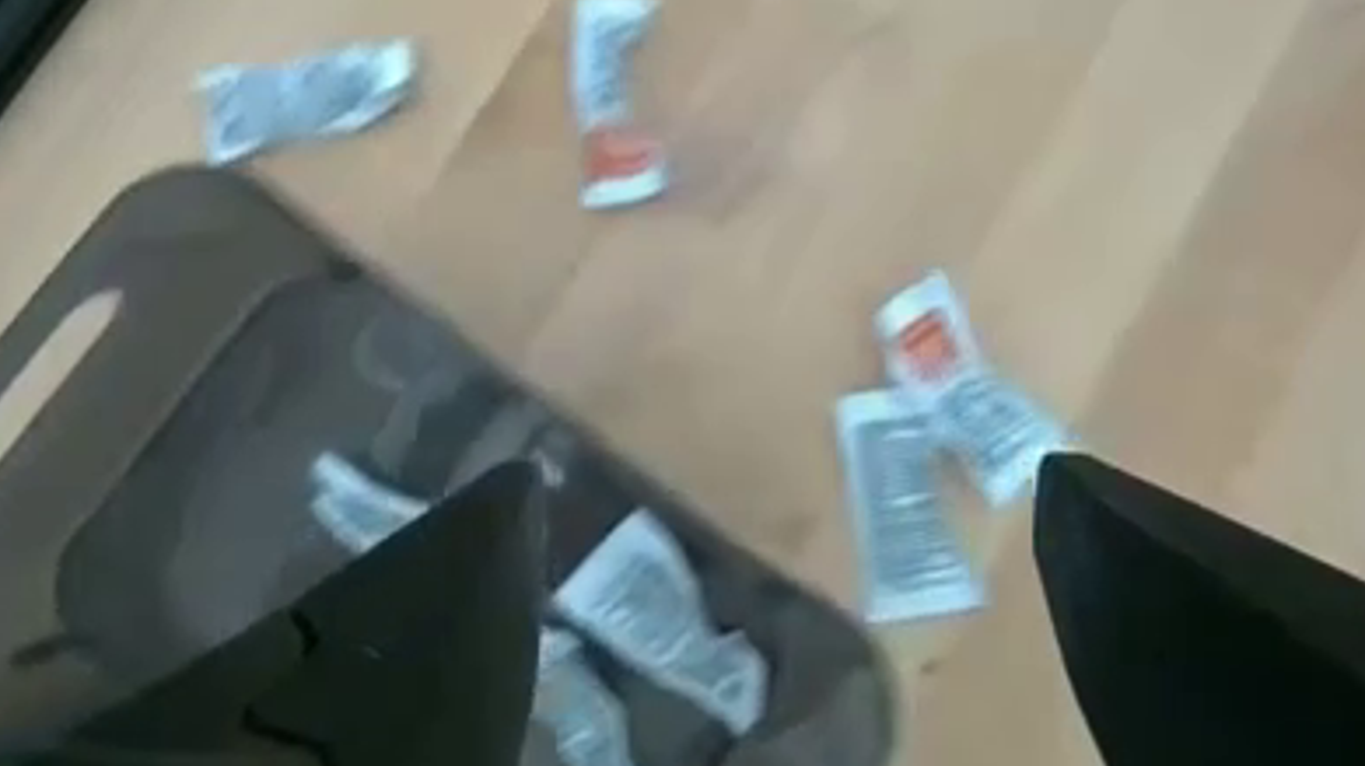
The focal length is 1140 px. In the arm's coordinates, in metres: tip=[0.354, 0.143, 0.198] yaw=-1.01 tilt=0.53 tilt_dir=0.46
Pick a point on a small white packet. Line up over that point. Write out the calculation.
Small white packet: at (624, 599)
Going straight down, the gripper lands at: (673, 501)
Gap right in the image ~ -0.013 m
Gap up in the image ~ -0.025 m
Image right, in the arm's axes = (cos(yaw), sin(yaw)) = (cos(-1.01), sin(-1.01)) = (0.532, -0.847)
Image up, in the arm's axes = (-sin(yaw), cos(yaw)) = (0.847, 0.532)
Move = gap right * image right + gap up * image up = -0.013 * (0.532, -0.847) + (-0.025) * (0.847, 0.532) = (-0.028, -0.002) m
New position = tip + move = (0.354, 0.143) + (-0.028, -0.002) = (0.326, 0.141) m
Length of the move = sqrt((-0.028)**2 + (-0.002)**2) = 0.028 m
Already lined up (within 0.02 m)? 0.028 >= 0.02, so no
